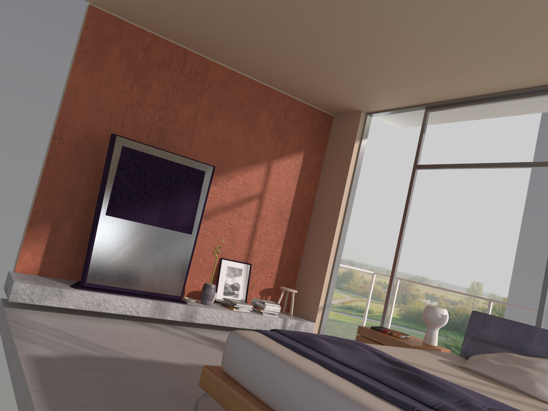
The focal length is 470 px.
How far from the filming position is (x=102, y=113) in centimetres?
513

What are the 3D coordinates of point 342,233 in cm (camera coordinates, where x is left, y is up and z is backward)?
(-91, -37, -630)

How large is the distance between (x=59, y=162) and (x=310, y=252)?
11.1ft

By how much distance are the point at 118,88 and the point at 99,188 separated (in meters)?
1.12

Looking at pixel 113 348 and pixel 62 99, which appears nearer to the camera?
pixel 113 348

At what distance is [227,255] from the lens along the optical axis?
19.9 feet

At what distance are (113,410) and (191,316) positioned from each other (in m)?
2.53

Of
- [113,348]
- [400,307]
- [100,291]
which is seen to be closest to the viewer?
[113,348]

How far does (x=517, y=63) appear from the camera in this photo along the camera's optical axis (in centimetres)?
419

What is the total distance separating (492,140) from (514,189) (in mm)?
2542

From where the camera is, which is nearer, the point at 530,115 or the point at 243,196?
the point at 243,196

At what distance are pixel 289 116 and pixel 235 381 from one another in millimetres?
4409

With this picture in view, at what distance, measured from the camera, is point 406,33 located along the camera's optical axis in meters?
4.13

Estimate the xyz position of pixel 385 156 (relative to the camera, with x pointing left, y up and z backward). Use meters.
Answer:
(-5.44, 2.40, -23.25)

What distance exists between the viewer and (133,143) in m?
4.94

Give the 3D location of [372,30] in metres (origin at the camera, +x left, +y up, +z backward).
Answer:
(-0.87, 1.55, -4.21)

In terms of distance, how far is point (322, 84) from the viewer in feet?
19.0

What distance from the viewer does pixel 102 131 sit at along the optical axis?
16.9 feet

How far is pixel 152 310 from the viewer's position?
4949 millimetres

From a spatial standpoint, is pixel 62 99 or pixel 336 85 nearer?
pixel 62 99

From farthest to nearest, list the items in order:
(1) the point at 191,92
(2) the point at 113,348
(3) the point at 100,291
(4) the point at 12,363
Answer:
(1) the point at 191,92 → (3) the point at 100,291 → (2) the point at 113,348 → (4) the point at 12,363

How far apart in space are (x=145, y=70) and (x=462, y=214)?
20.3 meters

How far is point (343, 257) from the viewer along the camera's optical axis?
22902mm
